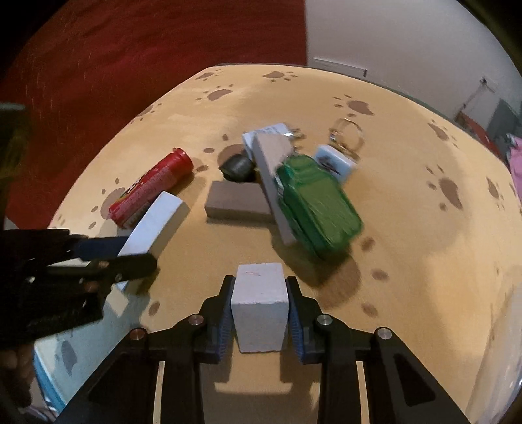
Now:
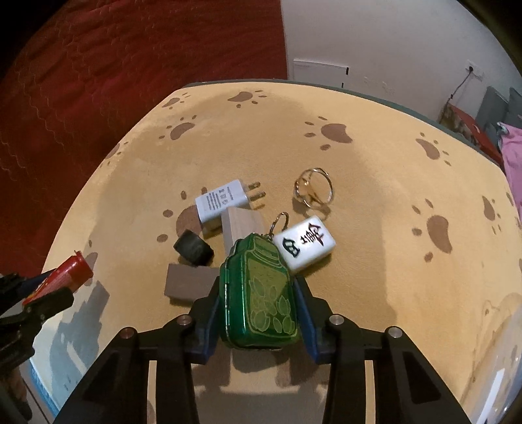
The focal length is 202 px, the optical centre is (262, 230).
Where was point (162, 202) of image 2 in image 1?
[202, 142]
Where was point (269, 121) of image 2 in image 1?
[302, 93]
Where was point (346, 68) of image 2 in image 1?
[364, 71]
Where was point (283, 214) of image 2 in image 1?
hidden
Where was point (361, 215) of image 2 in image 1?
[384, 164]
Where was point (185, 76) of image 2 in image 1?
[217, 57]
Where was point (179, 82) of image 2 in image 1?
[211, 62]
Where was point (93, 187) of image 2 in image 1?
[124, 138]
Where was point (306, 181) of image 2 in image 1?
[338, 131]
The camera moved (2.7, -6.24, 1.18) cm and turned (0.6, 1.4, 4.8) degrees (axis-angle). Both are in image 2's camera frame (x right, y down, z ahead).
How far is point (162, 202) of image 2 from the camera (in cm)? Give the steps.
In image 1: (202, 142)
Lens distortion: too large to triangulate
Depth by eye ~ 19.8 cm
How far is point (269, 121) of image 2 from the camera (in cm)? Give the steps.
In image 1: (302, 93)
Lens distortion: too large to triangulate
Depth by eye ~ 23.8 cm
